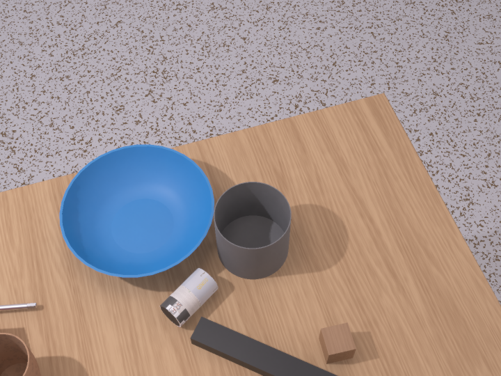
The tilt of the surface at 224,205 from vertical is 0 deg.
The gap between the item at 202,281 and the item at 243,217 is 27 millimetres.
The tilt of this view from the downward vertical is 32 deg.
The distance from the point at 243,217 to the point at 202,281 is 113 millimetres.
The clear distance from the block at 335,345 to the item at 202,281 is 125 millimetres.
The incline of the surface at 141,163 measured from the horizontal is 51 deg.
